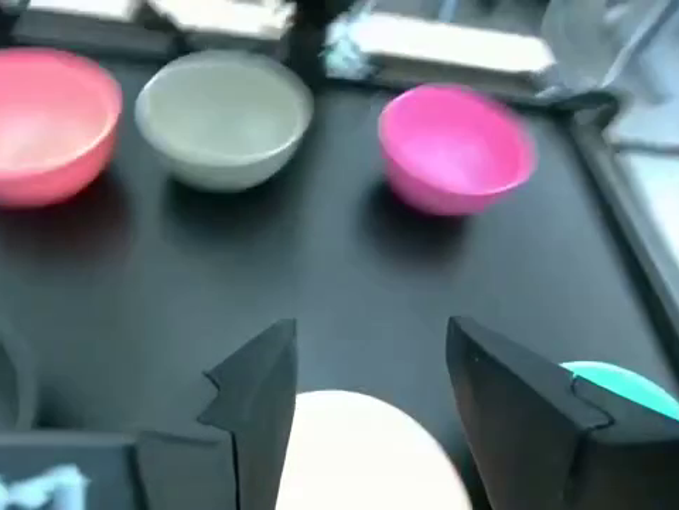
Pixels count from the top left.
**I want the one farther from the camera, the point at (611, 320) or the point at (579, 414).
A) the point at (579, 414) B) the point at (611, 320)**
B)

**Which of the point at (154, 106) and the point at (128, 465) is at the greater distance from the camera?
A) the point at (128, 465) B) the point at (154, 106)**
B)

**More than 200 in between the camera and the point at (651, 36)?
A) No B) Yes**
A)

**I need the actual distance from the point at (128, 465) to the point at (664, 186), not the on-screen one.
A) 206.8 in B) 45.5 in C) 440.9 in D) 97.0 in**
D)

**I'm trying to figure out if the point at (664, 186) or the point at (142, 285) is closer to the camera. Which?
A) the point at (142, 285) B) the point at (664, 186)**
A)

